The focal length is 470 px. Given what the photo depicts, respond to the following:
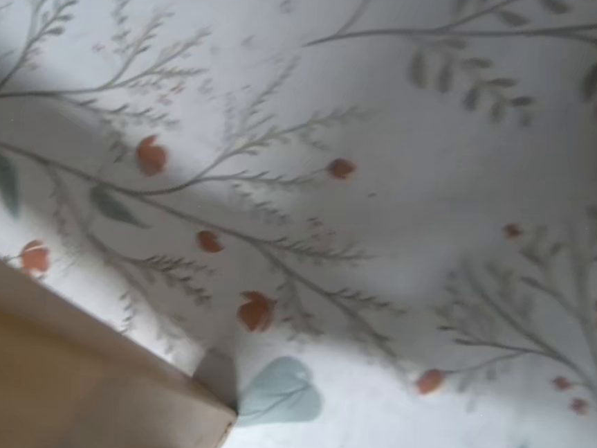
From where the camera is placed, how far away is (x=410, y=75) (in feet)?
0.445

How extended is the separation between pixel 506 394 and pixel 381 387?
0.108ft

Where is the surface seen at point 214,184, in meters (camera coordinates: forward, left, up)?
(0.141, 0.027, 0.011)

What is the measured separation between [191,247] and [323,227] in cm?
4.1

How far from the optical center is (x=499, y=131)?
13.4cm

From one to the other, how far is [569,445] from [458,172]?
0.074 metres

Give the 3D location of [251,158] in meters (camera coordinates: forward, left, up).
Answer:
(0.140, 0.015, 0.018)

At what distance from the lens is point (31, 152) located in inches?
5.81

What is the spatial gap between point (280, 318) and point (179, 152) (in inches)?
2.24

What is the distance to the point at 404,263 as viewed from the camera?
13.7 centimetres

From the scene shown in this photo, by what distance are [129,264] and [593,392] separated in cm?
13.5

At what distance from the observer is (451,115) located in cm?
13.5

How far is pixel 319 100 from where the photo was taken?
0.138 meters

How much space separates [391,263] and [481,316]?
27mm

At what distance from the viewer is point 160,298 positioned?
0.474 feet

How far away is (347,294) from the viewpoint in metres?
0.139

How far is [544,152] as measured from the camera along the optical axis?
0.438 feet

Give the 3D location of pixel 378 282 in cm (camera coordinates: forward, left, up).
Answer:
(13.8, -2.2, -1.6)
